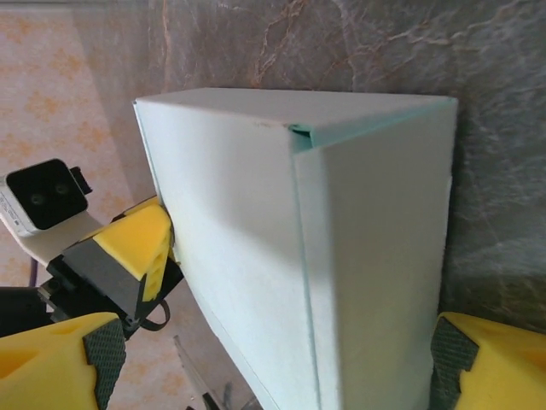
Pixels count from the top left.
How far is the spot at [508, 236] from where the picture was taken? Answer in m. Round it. approximately 0.08 m
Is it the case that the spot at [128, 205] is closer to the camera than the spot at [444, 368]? no
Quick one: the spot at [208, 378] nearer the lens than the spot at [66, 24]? yes
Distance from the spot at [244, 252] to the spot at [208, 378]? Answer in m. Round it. approximately 0.50 m
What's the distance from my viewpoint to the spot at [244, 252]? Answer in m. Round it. approximately 0.10 m
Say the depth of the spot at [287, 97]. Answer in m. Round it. approximately 0.10 m
